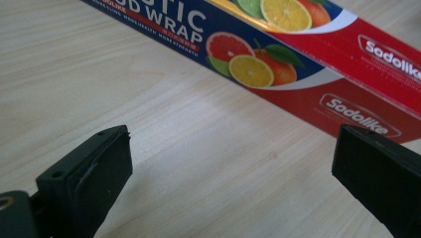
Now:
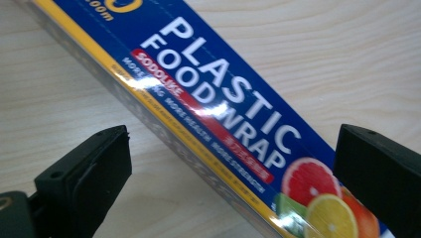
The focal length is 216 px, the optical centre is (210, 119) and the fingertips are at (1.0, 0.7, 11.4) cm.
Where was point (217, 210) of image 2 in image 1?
[200, 76]
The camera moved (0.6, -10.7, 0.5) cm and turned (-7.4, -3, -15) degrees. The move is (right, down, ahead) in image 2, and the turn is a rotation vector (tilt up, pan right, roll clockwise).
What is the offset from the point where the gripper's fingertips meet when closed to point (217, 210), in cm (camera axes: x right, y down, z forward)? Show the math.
Same point in image 1: (200, 76)
Lens distortion: small
Without the rotation = (200, 76) rotated by (7.4, 3, 15) degrees = (227, 47)
Shift in y = 47 − 210 = -163 px
Pixels from centre = 47 − 119 = -72 px
Depth = (focal length × move down − pixels from centre × move ahead) ÷ shift = (216 × (-10.7) − (-72) × 0.5) ÷ (-163) = (-2311.2 − (-36)) ÷ (-163) = -2275.2 ÷ (-163) = 14.0 cm
Right of the camera = (x − centre x) × depth ÷ focal length = (217 − 210) × 14.0 ÷ 216 = 0.5 cm
Down from the camera = (y − centre y) × depth ÷ focal length = (210 − 119) × 14.0 ÷ 216 = 5.9 cm
From the fingertips = (right, down, depth) − fingertips = (0.5, 5.9, 14.0) − (1.0, 0.7, 11.4) = (-0.5, 5.2, 2.6) cm
Between the fingers? no
